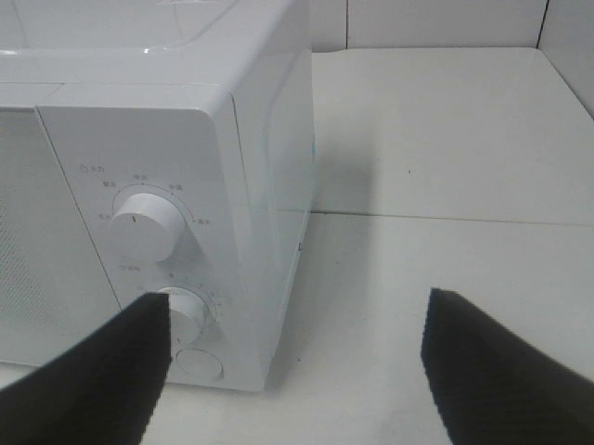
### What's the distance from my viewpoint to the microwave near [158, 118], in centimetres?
approx. 22.8 cm

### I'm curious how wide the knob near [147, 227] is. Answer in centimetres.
approx. 3.5 cm

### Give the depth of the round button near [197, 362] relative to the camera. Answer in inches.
approx. 13.5 in

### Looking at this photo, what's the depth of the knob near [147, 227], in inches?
approx. 9.7 in

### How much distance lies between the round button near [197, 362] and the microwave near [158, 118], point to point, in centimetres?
approx. 19.5 cm

